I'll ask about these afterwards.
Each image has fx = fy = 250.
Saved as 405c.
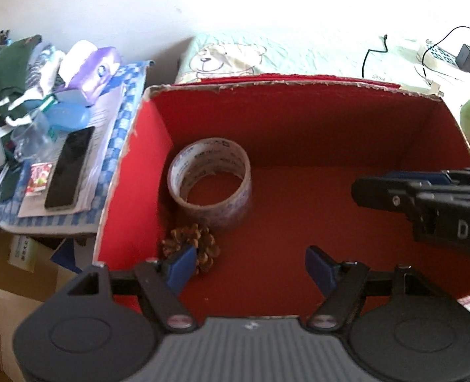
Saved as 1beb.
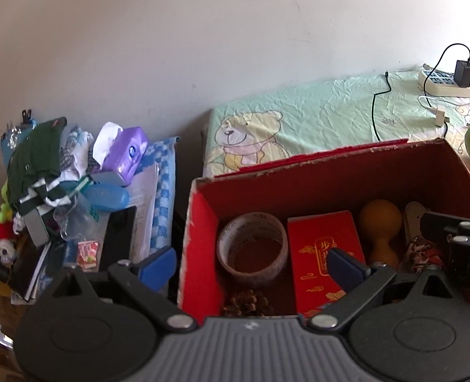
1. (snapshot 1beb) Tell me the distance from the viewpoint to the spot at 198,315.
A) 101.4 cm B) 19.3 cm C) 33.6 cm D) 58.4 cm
B
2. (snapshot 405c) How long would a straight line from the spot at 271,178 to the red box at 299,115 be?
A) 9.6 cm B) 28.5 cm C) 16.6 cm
A
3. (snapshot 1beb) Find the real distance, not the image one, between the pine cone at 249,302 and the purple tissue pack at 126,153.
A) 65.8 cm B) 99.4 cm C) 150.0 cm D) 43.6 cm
D
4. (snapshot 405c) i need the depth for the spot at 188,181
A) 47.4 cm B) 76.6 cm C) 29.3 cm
C
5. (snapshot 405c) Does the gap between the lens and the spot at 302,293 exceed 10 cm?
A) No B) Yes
B
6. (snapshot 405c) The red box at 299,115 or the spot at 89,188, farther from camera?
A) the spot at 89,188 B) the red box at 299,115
A
